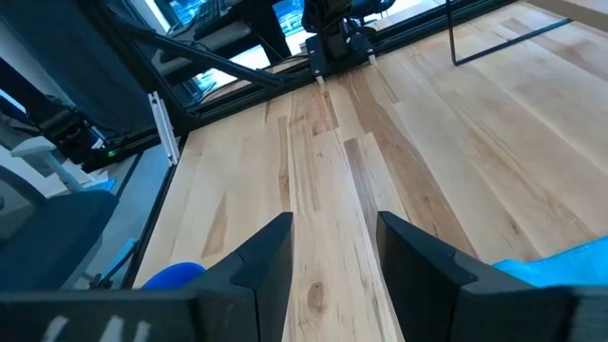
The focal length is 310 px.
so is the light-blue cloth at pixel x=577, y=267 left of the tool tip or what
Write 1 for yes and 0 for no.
0

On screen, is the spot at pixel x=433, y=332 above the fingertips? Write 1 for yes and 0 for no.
0.

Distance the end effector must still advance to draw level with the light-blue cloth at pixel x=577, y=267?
9.8 centimetres in the pointing direction.

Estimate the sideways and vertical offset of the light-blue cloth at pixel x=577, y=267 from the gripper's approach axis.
You'd move 19.5 centimetres to the right and 9.5 centimetres down.

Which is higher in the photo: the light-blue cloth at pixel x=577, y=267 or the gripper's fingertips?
The gripper's fingertips are higher in the photo.

